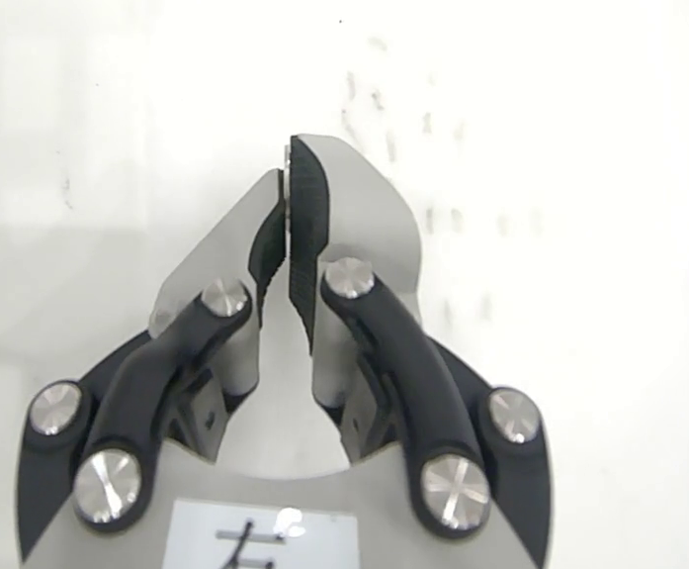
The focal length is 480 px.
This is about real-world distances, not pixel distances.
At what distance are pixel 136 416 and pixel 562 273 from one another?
0.142 meters

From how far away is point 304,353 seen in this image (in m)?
0.144

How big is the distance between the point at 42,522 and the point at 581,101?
18.4 cm

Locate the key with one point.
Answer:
(296, 155)

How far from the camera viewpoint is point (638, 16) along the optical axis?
0.171 m

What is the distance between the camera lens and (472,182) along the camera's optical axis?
0.155m

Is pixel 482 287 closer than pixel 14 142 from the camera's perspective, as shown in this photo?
No

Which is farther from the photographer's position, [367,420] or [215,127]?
[215,127]

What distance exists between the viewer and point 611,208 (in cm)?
17.1

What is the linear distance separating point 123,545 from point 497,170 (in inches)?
5.57

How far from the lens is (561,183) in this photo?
16.4cm

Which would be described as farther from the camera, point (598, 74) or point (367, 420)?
point (598, 74)

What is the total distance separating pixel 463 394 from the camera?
0.275 ft

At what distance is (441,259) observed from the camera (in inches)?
6.05

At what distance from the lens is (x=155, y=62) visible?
0.124 m

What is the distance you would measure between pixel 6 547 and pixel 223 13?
0.533 ft

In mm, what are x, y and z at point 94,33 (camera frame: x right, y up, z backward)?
(-72, 72, -118)

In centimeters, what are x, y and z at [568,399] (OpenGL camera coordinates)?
(7.0, -3.4, -17.1)
